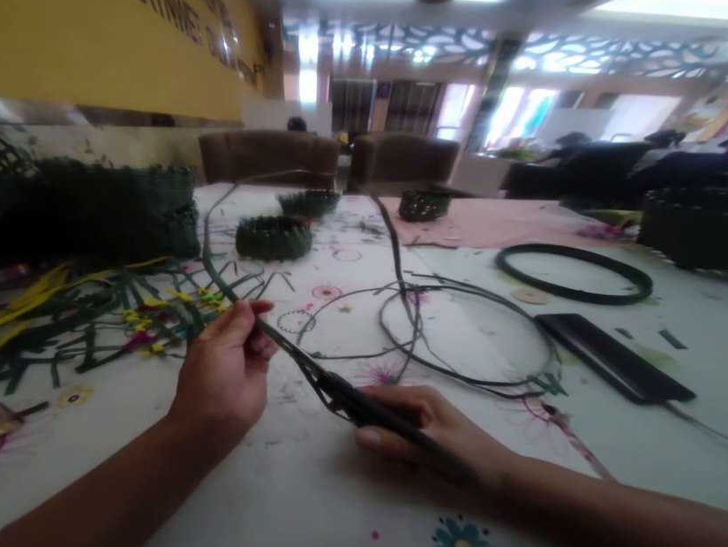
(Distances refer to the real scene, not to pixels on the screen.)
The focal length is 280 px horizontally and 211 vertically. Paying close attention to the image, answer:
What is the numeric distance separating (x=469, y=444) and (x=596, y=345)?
1.177ft

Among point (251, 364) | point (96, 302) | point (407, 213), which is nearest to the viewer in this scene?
point (251, 364)

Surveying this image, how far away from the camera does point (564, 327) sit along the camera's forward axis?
18.39 inches

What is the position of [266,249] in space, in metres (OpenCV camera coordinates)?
(-0.194, -0.063, 0.516)

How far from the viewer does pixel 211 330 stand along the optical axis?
216mm

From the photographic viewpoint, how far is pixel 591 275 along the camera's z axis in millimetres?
661

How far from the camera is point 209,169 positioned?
1.363 meters

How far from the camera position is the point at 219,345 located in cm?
19.1

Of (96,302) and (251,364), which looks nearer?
(251,364)

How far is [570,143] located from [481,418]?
417.4 centimetres

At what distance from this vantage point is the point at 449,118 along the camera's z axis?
5367 millimetres

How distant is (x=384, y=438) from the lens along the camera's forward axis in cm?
18.4

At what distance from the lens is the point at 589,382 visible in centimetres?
37.2

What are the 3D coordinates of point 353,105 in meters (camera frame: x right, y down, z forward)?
(-0.205, -3.703, 4.549)

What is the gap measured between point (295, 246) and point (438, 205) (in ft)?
1.809

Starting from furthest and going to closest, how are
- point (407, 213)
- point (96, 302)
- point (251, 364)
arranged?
point (407, 213)
point (96, 302)
point (251, 364)

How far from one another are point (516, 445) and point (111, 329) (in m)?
0.500

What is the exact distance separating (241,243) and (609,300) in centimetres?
70.8

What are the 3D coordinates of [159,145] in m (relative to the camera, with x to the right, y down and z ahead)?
(-0.960, -0.799, 1.157)

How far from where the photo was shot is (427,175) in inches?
68.41

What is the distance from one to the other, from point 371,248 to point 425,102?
6110 millimetres

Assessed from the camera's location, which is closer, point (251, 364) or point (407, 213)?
point (251, 364)
